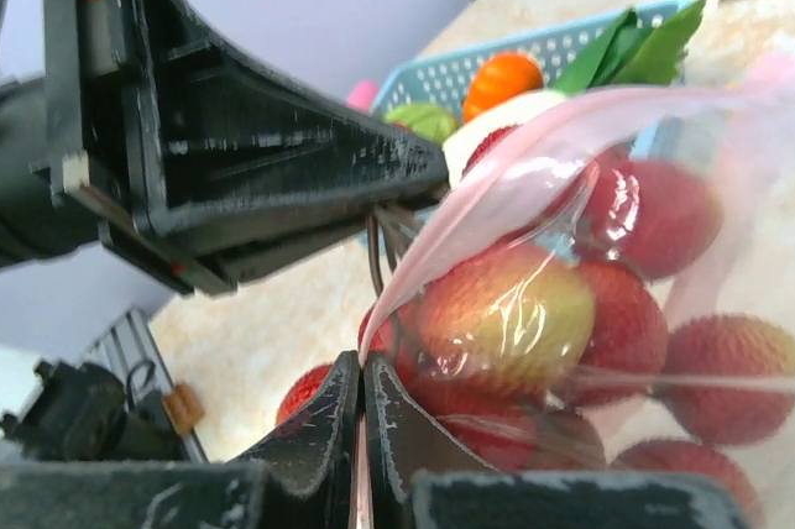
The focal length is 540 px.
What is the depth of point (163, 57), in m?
0.16
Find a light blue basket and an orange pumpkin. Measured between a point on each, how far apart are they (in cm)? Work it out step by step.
Light blue basket: pixel (427, 80), depth ~ 57.5 cm
Orange pumpkin: pixel (507, 78), depth ~ 45.9 cm
Offset across the image ~ 7.3 cm
Depth offset = 57.5 - 45.9 = 11.6 cm
Distance = sqrt(offset across the image**2 + depth offset**2) = sqrt(7.3**2 + 11.6**2) = 13.7 cm
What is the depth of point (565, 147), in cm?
13.8
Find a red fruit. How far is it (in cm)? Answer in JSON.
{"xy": [620, 347], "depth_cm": 13.8}
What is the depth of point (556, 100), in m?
0.38
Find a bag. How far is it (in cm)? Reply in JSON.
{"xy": [580, 294], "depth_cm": 13.4}
